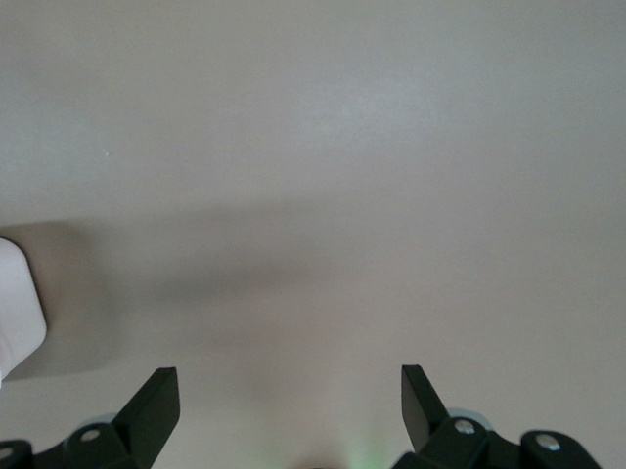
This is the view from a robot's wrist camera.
Operator: Measure the straight-line distance from the surface at <225, 362> to the surface at <451, 162>. Use a full sentence.
Robot: Measured point to point, the surface at <225, 362> and the surface at <451, 162> are 48.4 centimetres apart.
Operator: Is the surface at <329, 37> more in the foreground than the surface at <225, 362>?
Robot: Yep
Operator: For this image, determine the depth of the surface at <527, 68>. Use a full sentence.
Robot: The camera sees the surface at <527, 68> at a depth of 53.4 centimetres.
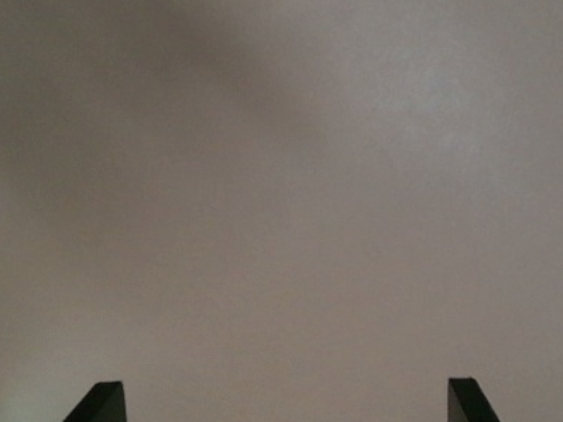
Operator: Measure the straight-line distance from the surface at <510, 302> to the surface at <416, 407>. Use a full sentence.
Robot: Measured point to point, the surface at <510, 302> and the surface at <416, 407> are 15.6 centimetres apart.
Operator: Is the surface at <380, 340> more in the foreground than the surface at <380, 102>?
Robot: Nope
Operator: For this image, determine the depth of the surface at <134, 342>. Use a full sentence.
Robot: The camera sees the surface at <134, 342> at a depth of 59.5 centimetres.
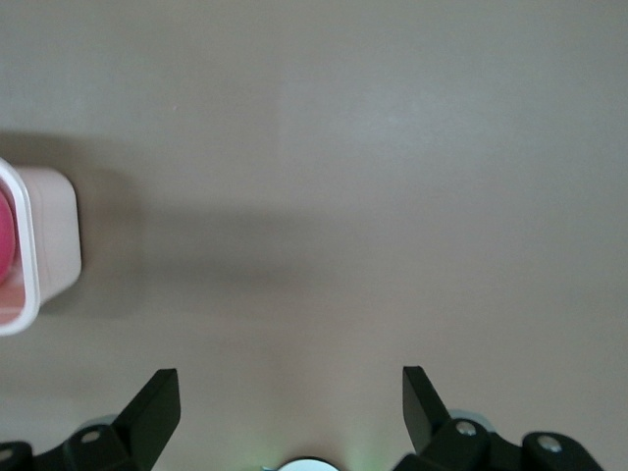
Operator: Measure the straight-line distance from the surface at <191, 80> to the surface at <361, 127>. Use a full sentence.
Robot: Measured point to point, the surface at <191, 80> and the surface at <361, 127> are 26.0 centimetres apart.
Operator: For this image, determine the depth of the surface at <287, 317>. Use a full sentence.
Robot: The camera sees the surface at <287, 317> at a depth of 62.8 centimetres.
